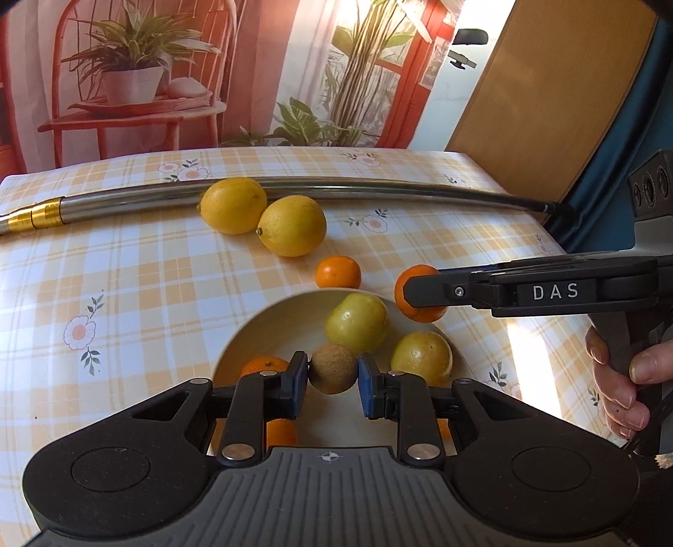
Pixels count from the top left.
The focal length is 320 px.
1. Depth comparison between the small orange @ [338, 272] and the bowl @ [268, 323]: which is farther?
The small orange
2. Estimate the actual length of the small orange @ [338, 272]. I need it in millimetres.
Approximately 38 millimetres
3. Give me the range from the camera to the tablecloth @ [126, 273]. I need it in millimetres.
Approximately 234 millimetres
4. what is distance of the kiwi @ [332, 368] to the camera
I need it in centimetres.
Approximately 13.7 centimetres
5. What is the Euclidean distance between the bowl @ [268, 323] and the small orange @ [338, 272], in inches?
Approximately 2.9 inches
